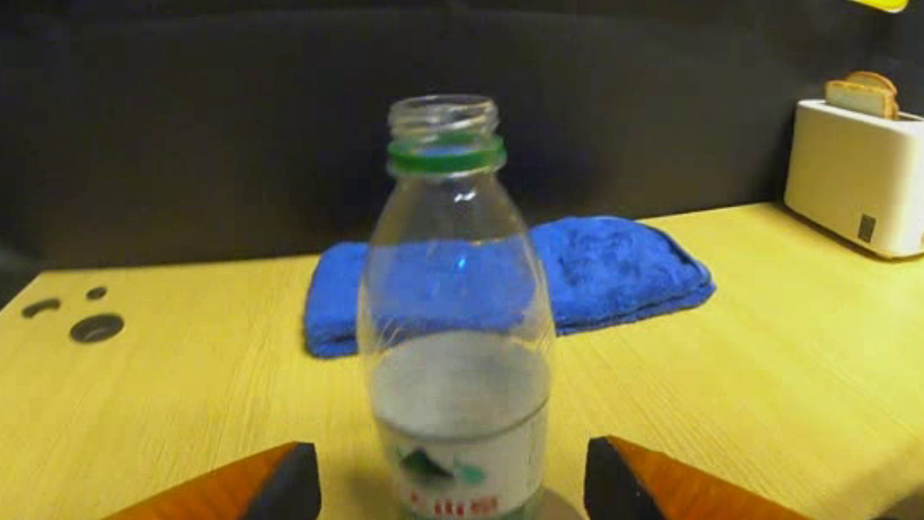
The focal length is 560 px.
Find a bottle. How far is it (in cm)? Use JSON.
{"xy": [457, 305], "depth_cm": 14.4}
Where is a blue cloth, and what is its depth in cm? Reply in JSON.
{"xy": [625, 274], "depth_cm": 45.1}
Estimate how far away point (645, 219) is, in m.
0.592
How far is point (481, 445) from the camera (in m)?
0.158
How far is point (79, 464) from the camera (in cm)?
24.0
